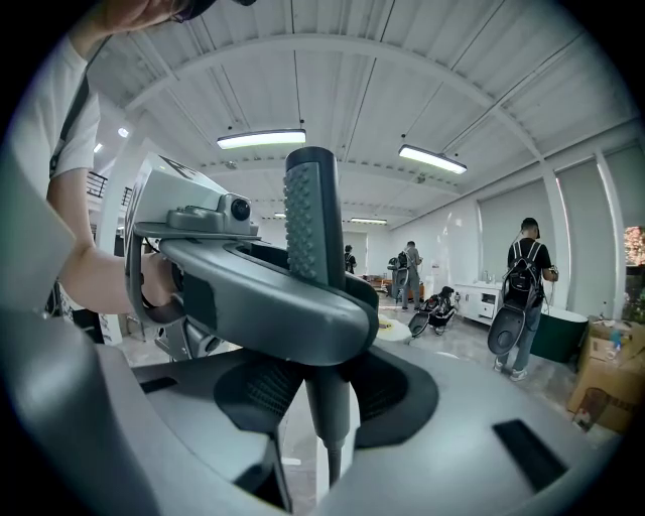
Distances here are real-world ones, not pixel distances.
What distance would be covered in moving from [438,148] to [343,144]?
1.854 m

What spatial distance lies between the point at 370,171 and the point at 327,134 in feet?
4.157

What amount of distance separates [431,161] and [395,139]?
2.457 ft

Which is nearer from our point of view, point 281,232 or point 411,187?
point 411,187

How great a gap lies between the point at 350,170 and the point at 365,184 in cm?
104.9

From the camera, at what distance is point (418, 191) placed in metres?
3.786

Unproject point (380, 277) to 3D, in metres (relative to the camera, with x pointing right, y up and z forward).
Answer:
(2.165, -0.682, 5.399)

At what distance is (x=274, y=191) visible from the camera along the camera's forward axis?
4508mm

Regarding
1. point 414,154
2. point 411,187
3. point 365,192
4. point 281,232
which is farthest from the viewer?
point 281,232

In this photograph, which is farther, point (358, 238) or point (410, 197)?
point (358, 238)

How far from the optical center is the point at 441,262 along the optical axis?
401.0 centimetres

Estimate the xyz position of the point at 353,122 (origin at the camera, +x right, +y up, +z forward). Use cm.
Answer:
(50.0, 218.6, 191.6)

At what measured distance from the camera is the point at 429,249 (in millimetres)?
4564

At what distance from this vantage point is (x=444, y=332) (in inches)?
95.14

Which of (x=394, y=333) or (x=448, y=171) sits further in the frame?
(x=448, y=171)

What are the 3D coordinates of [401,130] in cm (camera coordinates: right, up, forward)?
(132.7, 214.7, 190.7)

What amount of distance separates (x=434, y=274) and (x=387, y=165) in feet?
11.860

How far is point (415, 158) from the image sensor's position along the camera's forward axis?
6.760ft

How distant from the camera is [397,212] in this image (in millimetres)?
5113

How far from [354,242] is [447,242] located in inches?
121.92

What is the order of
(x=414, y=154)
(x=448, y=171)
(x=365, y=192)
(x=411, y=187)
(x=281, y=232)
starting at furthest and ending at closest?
1. (x=281, y=232)
2. (x=365, y=192)
3. (x=411, y=187)
4. (x=448, y=171)
5. (x=414, y=154)

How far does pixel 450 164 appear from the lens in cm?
194.5

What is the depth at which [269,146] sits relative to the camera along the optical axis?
99.60 inches
